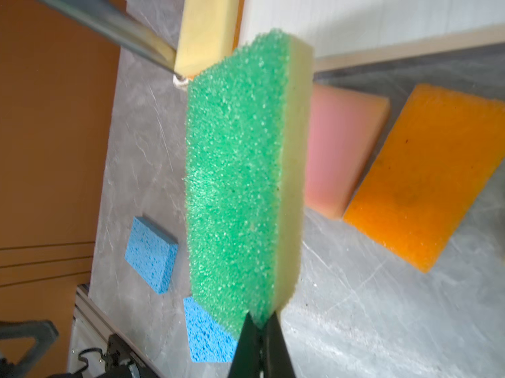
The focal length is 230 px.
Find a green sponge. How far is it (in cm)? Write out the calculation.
Pixel: (236, 172)
Opposite edges: (232, 337), (253, 40)
Apparent size = sqrt((253 - 232)**2 + (337 - 40)**2) = 298 px
Physical size ~ 11.8 cm
Distance from the camera = focal length * physical size / apparent size = 230 * 11.8 / 298 = 9.1 cm
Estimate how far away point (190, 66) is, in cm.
22.7
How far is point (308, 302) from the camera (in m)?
0.225
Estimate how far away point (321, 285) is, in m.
0.220
